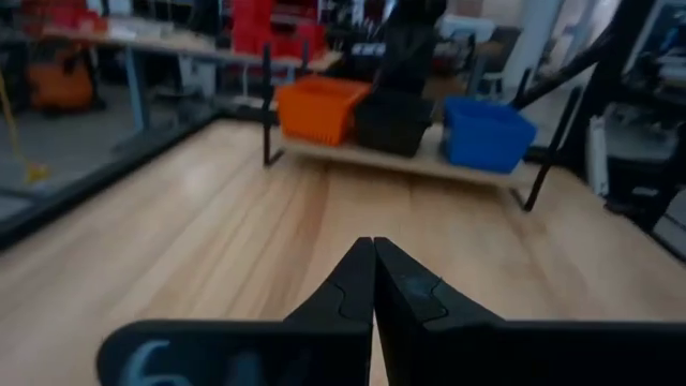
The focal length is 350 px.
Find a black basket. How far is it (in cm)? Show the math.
Location: (391, 113)
Opposite edges: (355, 113), (425, 129)
Size in pixels = √((425 − 355)² + (129 − 113)²) = 72 px
Physical size ≈ 10.2 cm
Depth = focal length × physical size / size in pixels = 350 × 10.2 / 72 = 49.6 cm
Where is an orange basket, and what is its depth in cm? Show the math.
Location: (317, 101)
Opposite edges: (278, 102), (352, 115)
Size in pixels = √((352 − 278)² + (115 − 102)²) = 75 px
Physical size ≈ 10.8 cm
Depth = focal length × physical size / size in pixels = 350 × 10.8 / 75 = 50.4 cm
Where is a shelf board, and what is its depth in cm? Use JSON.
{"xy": [427, 164], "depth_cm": 51.6}
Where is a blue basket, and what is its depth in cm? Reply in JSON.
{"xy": [489, 135], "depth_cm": 47.8}
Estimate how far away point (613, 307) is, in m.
0.34
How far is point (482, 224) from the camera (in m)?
0.46
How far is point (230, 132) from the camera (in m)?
0.67
